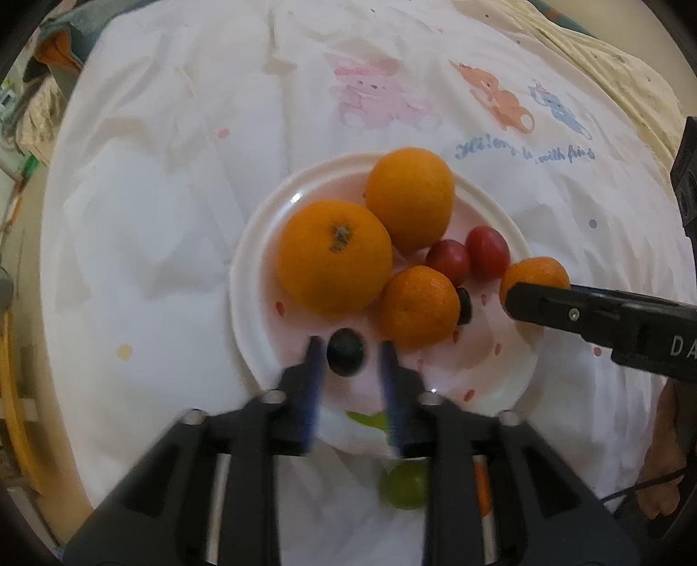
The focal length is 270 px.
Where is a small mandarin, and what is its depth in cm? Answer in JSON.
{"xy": [421, 303], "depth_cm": 13.3}
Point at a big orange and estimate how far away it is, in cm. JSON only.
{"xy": [334, 257], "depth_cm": 11.9}
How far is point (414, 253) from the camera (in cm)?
16.9
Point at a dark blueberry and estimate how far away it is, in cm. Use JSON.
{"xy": [345, 352], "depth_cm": 11.9}
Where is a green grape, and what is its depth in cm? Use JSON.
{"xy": [403, 483], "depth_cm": 11.3}
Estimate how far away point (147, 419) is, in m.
0.102
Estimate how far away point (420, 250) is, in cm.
16.9
